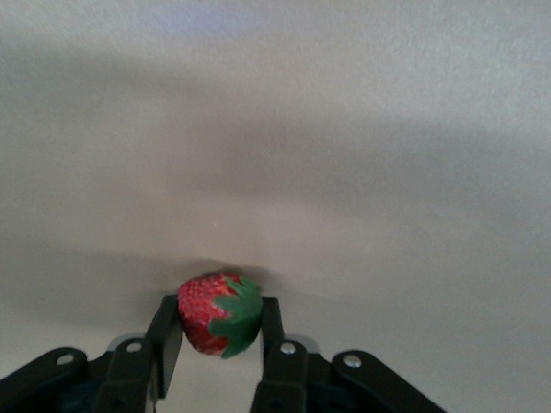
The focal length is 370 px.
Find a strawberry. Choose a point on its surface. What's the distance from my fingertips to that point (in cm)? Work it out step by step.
Where the fingertips would meet: at (222, 319), depth ≈ 16.4 cm
Strawberry: at (217, 313), depth ≈ 14.1 cm
Forward = object depth - fingertip depth = 14.1 - 16.4 = -2.3 cm
Right of the fingertips ≈ 0.0 cm
Down from the fingertips ≈ -1.1 cm
Distance = √(forward² + right² + down²) = √((-2.3)² + 0.0² + (-1.1)²) = 2.5 cm
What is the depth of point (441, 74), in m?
0.139
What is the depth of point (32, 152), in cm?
14.4
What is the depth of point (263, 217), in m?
0.155
